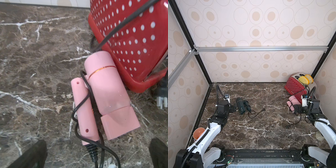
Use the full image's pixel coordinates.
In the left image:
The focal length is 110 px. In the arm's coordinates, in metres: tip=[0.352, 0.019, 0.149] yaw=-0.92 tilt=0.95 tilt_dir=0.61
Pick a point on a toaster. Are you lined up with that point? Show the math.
Toaster: at (136, 38)
Going straight down, the gripper lands at: (96, 144)
Gap right in the image ≈ 0.061 m
Gap up in the image ≈ 0.141 m
Image right, in the arm's axes = (cos(yaw), sin(yaw)) = (cos(-0.92), sin(-0.92)) = (0.606, -0.796)
Image up, in the arm's axes = (-sin(yaw), cos(yaw)) = (0.796, 0.606)
Move = gap right * image right + gap up * image up = 0.061 * (0.606, -0.796) + 0.141 * (0.796, 0.606) = (0.149, 0.037) m
Goal = tip + move = (0.352, 0.019) + (0.149, 0.037) = (0.501, 0.056) m
Distance to move = sqrt(0.149^2 + 0.037^2) = 0.154 m
Lined up (within 0.02 m)? 0.154 >= 0.02, so no
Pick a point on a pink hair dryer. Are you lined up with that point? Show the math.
Pink hair dryer: at (104, 88)
Going straight down, the gripper lands at: (96, 144)
Gap right in the image ≈ 0.016 m
Gap up in the image ≈ 0.088 m
Image right, in the arm's axes = (cos(yaw), sin(yaw)) = (cos(-0.92), sin(-0.92)) = (0.606, -0.796)
Image up, in the arm's axes = (-sin(yaw), cos(yaw)) = (0.796, 0.606)
Move = gap right * image right + gap up * image up = 0.016 * (0.606, -0.796) + 0.088 * (0.796, 0.606) = (0.080, 0.041) m
Goal = tip + move = (0.352, 0.019) + (0.080, 0.041) = (0.432, 0.060) m
Distance to move = sqrt(0.080^2 + 0.041^2) = 0.090 m
Lined up (within 0.02 m)? 0.090 >= 0.02, so no
